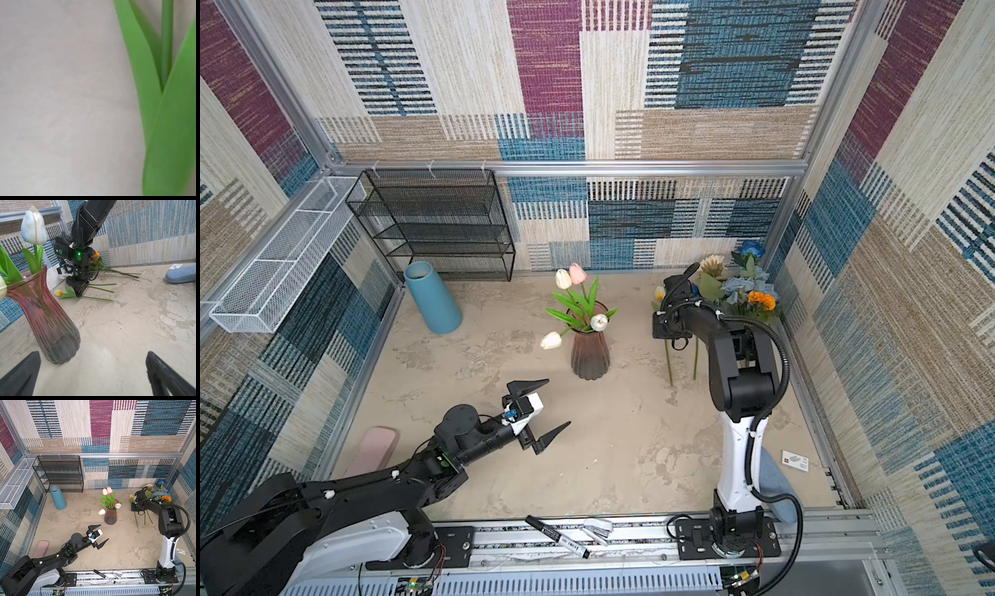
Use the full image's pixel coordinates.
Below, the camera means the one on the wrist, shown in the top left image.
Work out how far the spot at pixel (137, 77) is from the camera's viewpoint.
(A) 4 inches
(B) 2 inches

(A) 4 inches

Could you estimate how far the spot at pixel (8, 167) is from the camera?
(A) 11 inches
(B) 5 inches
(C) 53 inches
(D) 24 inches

(B) 5 inches

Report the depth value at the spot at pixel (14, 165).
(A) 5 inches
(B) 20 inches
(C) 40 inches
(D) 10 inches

(A) 5 inches

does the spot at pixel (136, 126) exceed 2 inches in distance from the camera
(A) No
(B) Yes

(B) Yes

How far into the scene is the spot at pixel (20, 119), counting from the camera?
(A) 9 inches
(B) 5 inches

(B) 5 inches

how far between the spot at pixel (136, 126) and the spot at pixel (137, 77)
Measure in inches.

1 inch

